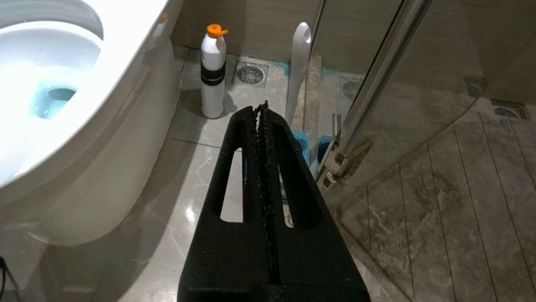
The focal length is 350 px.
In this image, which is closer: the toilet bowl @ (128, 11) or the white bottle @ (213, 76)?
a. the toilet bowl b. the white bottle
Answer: a
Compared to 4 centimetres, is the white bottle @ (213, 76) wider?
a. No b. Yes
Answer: b
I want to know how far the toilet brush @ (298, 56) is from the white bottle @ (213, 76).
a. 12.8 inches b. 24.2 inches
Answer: a
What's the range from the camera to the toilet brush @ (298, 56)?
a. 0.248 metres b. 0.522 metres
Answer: b
